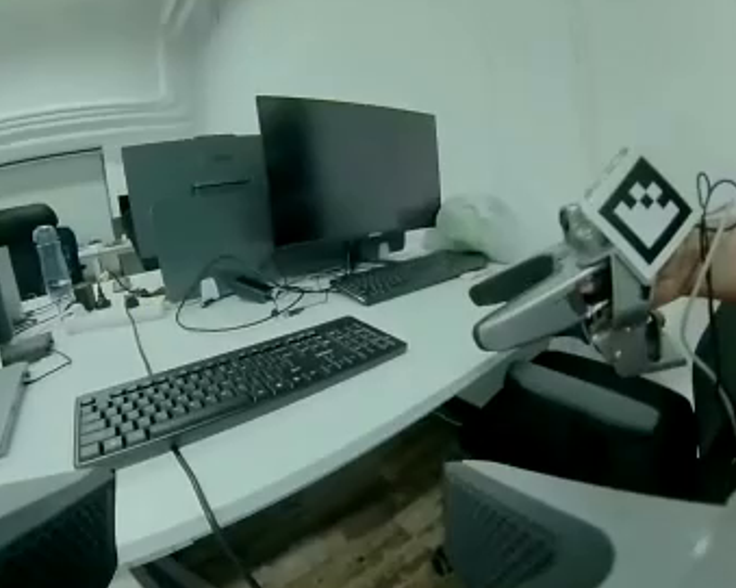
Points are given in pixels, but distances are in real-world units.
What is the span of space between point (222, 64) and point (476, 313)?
3222 mm

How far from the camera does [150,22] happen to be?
90.21 inches

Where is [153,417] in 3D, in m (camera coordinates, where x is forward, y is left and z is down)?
(0.282, 0.223, 0.132)

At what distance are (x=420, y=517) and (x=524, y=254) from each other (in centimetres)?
96.4

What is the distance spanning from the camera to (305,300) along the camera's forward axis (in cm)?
72.4

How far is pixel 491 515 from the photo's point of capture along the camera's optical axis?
0.067 meters

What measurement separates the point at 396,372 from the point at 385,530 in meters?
0.825

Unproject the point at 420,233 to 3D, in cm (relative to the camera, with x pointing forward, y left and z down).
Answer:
(121.5, -19.2, -22.1)

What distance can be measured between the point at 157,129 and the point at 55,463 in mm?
3715

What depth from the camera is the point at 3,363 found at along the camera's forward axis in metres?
0.358

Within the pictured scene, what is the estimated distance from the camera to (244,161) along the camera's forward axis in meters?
0.907

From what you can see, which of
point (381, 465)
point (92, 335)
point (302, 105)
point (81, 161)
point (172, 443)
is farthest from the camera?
point (81, 161)

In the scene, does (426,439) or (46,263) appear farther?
(426,439)

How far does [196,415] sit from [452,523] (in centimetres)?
30.2

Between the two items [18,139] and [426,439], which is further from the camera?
[18,139]

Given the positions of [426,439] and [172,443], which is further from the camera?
[426,439]

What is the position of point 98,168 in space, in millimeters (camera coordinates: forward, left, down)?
(2591, 2724, -1400)

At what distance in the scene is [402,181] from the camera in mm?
976

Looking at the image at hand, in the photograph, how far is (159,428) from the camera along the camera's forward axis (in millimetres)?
269

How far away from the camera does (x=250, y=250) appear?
0.782 meters

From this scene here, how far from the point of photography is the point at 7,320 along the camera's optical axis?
439mm

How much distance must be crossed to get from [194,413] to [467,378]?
349 mm

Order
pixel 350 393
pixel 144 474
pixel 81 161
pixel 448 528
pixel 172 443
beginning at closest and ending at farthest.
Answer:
pixel 448 528 → pixel 144 474 → pixel 172 443 → pixel 350 393 → pixel 81 161
